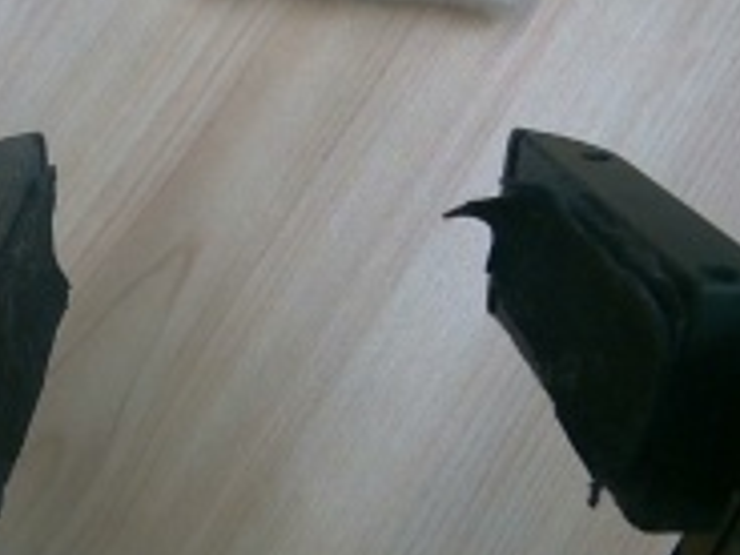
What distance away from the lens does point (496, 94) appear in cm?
19.7

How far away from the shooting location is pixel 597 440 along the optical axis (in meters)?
0.091

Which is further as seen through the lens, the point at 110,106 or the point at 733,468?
the point at 110,106

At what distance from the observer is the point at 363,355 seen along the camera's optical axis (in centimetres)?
19.0

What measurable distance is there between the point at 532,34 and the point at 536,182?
106 millimetres

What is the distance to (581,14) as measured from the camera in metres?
0.202

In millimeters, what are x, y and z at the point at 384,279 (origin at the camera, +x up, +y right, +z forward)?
(0, 2, 191)

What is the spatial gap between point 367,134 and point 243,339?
5.2cm

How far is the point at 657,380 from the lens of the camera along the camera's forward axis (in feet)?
0.267

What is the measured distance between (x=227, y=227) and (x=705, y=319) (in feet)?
0.392

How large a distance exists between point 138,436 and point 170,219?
46 millimetres

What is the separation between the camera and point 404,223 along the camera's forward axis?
192mm

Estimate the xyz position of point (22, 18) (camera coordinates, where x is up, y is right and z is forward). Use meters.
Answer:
(0.055, -0.073, 0.171)

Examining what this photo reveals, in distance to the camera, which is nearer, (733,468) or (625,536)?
(733,468)

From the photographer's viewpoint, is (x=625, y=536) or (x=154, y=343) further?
(x=625, y=536)

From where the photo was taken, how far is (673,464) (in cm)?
8.5

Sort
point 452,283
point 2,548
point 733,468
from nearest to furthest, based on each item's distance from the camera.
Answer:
1. point 733,468
2. point 2,548
3. point 452,283

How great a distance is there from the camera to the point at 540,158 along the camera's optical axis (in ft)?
0.345

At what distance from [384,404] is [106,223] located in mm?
70

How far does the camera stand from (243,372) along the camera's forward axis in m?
0.184

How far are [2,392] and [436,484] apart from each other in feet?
0.415

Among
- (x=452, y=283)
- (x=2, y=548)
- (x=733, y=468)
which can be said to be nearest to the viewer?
(x=733, y=468)

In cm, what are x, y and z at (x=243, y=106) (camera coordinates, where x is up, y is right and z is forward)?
(3.7, -2.7, 18.3)
